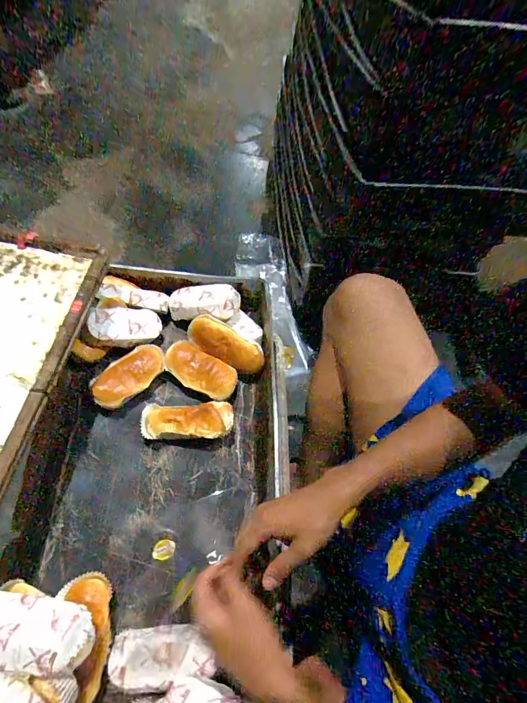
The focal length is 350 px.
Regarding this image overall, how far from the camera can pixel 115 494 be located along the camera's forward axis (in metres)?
0.493

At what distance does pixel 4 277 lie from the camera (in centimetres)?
52.2

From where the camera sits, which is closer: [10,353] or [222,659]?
[222,659]

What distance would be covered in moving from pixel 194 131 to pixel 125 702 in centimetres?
91.2

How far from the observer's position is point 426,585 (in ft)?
1.274

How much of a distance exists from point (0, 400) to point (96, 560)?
0.259 m

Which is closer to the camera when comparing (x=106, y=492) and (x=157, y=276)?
(x=106, y=492)

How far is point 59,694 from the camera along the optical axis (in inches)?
11.12

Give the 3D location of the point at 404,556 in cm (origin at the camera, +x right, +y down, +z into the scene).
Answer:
(16.4, 24.7, 40.7)

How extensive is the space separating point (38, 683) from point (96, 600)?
11.7cm

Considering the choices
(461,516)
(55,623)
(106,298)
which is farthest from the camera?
(106,298)

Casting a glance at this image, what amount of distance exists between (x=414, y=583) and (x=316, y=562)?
0.110 m

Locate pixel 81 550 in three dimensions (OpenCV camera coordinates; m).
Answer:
(-0.263, 0.288, 0.430)

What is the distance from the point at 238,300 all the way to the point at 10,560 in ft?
1.766

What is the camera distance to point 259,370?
641 millimetres

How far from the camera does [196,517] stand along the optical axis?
505mm

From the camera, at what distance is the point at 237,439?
578 millimetres

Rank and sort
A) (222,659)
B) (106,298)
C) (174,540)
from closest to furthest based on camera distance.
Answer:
(222,659) → (174,540) → (106,298)

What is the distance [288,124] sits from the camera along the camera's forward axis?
29.09 inches

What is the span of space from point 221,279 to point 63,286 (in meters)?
0.286

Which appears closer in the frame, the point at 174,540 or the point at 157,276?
the point at 174,540

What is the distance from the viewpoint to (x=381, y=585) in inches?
15.55

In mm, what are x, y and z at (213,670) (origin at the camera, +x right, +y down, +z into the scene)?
(-57, 367, 341)
